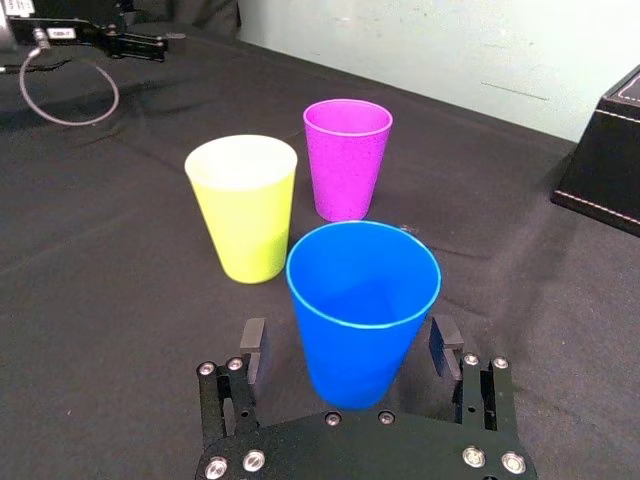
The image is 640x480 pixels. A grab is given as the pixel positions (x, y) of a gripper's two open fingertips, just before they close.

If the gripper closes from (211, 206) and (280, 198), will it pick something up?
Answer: No

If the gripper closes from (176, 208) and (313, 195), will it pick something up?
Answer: Yes

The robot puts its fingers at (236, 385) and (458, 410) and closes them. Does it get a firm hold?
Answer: No

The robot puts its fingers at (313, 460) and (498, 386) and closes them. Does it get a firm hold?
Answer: No

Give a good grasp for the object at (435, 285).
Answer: [[268, 298], [451, 325]]

